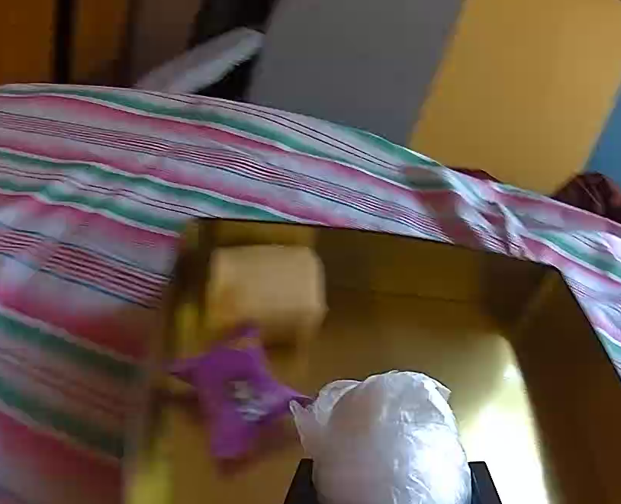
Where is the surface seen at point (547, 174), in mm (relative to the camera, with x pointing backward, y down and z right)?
(-945, -192, 516)

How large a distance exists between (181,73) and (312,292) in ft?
1.809

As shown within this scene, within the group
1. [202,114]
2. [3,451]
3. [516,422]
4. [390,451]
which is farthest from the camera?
[202,114]

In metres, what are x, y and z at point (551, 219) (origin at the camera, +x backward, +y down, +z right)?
(-0.559, -0.054, 0.312)

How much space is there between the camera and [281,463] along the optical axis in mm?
225

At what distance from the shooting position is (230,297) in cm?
26.6

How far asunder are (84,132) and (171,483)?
40.2 cm

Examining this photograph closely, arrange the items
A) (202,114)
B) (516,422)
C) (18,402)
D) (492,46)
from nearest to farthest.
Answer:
1. (18,402)
2. (516,422)
3. (202,114)
4. (492,46)

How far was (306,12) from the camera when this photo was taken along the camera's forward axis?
36.20 inches

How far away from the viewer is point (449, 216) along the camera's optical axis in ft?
1.436

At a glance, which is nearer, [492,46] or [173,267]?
[173,267]

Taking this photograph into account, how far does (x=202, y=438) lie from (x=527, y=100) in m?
0.939

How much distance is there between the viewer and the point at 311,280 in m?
0.286

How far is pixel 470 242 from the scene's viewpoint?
16.18 inches

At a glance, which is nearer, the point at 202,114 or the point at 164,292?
the point at 164,292

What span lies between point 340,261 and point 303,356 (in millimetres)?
73

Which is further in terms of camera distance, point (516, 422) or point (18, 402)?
point (516, 422)

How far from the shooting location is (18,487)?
0.606ft

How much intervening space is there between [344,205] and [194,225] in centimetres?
17.4

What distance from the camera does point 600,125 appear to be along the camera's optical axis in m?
0.870

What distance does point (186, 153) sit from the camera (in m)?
0.452

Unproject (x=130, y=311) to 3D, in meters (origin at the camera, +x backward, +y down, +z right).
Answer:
(-0.291, 0.034, -0.120)

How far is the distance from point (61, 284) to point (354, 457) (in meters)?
0.275
